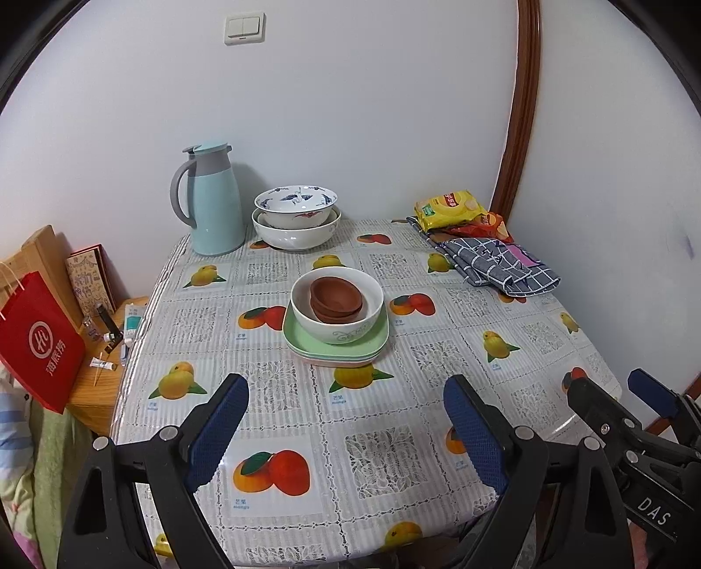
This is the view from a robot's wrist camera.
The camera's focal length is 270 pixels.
Comparing the surface at column 462, row 267 with the surface at column 413, row 396, the object at greater depth is the surface at column 462, row 267.
From the lens, the surface at column 306, row 245 is about 527 mm away.
In this image, the depth of the surface at column 410, row 125 is roughly 579 mm.
In camera coordinates, the surface at column 438, row 248 has a depth of 611 mm.
The z-distance from the camera to the surface at column 451, row 129 is 602 mm.
Looking through the camera, the surface at column 500, row 110 is about 570 mm away.
In the real scene, the surface at column 462, row 267 and the surface at column 438, row 248 are separated by 101 mm, point to point.
